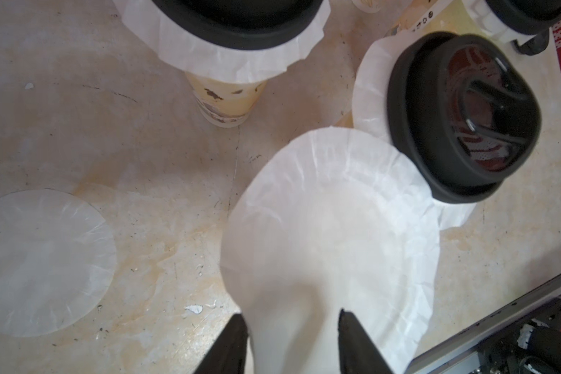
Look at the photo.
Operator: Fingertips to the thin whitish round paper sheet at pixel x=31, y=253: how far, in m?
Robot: 0.257
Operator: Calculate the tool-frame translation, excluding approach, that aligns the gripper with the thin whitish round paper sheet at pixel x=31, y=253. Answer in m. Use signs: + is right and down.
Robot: -0.229, 0.055
